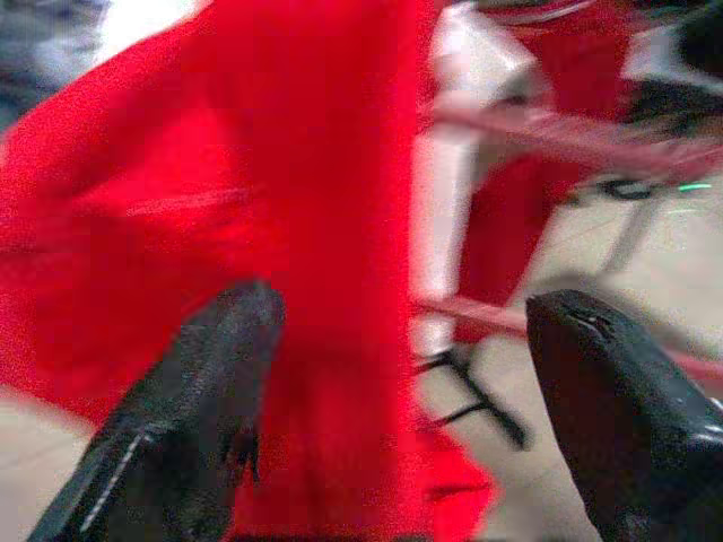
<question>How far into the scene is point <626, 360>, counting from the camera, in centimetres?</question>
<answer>6.9</answer>
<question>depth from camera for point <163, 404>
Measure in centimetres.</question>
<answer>6.1</answer>
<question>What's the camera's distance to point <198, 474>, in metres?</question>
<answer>0.063</answer>
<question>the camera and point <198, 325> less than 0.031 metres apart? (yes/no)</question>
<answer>no</answer>
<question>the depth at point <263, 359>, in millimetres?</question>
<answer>87</answer>
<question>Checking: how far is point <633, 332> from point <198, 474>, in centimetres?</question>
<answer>7.1</answer>
